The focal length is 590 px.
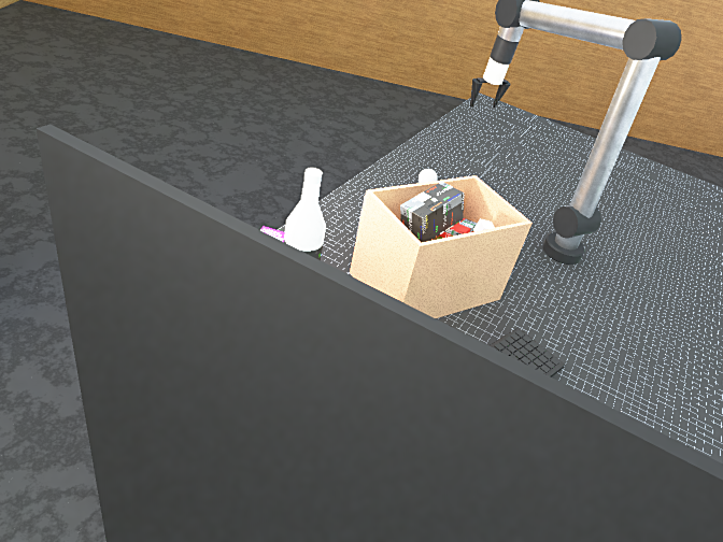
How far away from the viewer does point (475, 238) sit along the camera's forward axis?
1164 millimetres

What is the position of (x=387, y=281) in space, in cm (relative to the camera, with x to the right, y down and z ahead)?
(5.6, 2.1, 121.3)

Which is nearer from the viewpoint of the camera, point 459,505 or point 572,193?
point 459,505

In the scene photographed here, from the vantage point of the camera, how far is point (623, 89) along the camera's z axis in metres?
1.295

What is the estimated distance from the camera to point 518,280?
144.5 cm

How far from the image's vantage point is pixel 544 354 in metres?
1.220

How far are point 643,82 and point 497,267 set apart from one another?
52.9 centimetres

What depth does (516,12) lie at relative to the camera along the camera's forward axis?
59.37 inches

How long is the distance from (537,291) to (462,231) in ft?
0.988

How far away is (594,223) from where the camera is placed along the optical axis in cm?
149.0

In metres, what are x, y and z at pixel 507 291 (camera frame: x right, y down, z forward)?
(0.354, 0.051, 1.398)

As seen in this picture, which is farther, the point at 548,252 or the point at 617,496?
the point at 548,252

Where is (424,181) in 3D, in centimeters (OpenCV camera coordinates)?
(18.5, -26.1, 169.5)

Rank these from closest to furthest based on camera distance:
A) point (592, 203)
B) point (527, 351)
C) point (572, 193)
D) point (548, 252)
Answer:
point (527, 351)
point (592, 203)
point (548, 252)
point (572, 193)

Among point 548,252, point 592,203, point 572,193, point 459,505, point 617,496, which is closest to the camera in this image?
point 617,496

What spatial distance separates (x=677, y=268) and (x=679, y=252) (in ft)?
0.338

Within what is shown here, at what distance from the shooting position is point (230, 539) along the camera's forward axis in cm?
107.6

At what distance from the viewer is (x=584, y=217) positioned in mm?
1470

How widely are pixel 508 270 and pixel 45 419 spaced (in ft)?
4.809

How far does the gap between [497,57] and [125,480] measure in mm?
1382

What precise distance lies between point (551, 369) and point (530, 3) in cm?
94.7

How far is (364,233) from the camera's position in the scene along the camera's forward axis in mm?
1260

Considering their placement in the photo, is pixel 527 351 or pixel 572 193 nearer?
pixel 527 351
